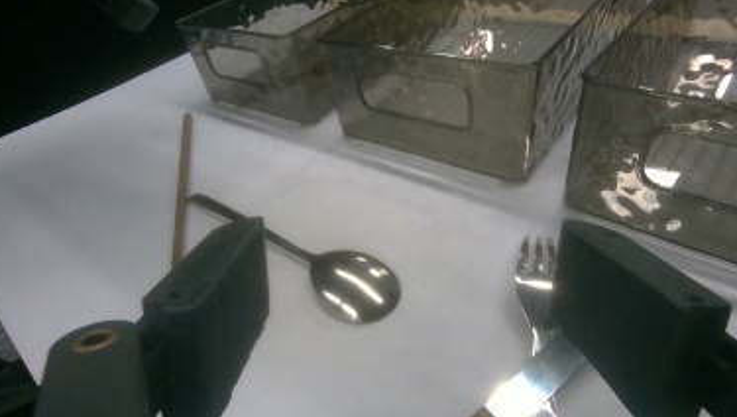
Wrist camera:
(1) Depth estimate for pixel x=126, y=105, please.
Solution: about 46.1 cm
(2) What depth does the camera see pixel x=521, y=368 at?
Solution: about 16.5 cm
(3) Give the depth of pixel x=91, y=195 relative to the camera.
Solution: about 33.7 cm
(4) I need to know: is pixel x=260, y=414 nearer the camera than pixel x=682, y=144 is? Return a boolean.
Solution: true
